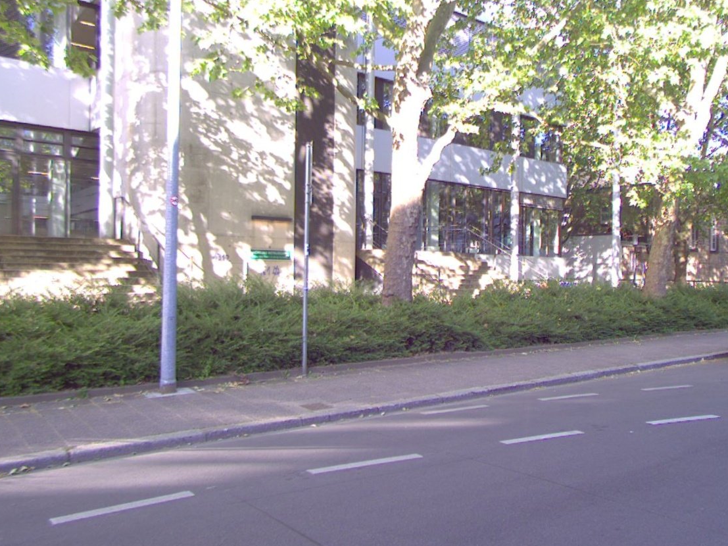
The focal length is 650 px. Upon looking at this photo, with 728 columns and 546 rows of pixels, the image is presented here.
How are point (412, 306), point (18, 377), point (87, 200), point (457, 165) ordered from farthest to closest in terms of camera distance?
point (457, 165) > point (87, 200) > point (412, 306) > point (18, 377)

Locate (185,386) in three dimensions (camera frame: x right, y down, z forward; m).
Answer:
(-2.24, 1.37, 8.31)

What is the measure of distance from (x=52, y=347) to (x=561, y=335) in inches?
374

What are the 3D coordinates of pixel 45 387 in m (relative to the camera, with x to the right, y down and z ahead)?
(-3.58, 1.23, 7.53)

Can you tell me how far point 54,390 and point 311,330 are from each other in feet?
12.3

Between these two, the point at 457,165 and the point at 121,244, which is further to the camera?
the point at 457,165

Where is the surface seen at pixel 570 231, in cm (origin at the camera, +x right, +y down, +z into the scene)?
(1327, -259, 4130)

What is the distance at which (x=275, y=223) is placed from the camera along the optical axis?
18.3 m

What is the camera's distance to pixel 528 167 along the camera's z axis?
106 feet

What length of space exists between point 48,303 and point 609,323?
36.8ft

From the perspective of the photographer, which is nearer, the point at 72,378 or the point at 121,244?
the point at 72,378

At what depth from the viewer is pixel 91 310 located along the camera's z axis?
366 inches

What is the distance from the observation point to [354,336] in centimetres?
1019

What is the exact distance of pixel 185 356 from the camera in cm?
876

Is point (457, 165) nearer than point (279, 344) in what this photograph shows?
No

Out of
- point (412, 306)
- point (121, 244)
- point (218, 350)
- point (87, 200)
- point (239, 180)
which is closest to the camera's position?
point (218, 350)

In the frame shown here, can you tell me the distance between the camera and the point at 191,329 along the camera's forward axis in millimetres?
9268

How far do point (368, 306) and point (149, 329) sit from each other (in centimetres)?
407

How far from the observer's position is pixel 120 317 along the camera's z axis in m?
8.83

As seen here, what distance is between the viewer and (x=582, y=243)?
1726 inches

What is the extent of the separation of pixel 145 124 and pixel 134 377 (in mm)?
10265

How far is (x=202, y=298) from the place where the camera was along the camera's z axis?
10233 millimetres

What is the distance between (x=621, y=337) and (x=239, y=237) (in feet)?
32.7
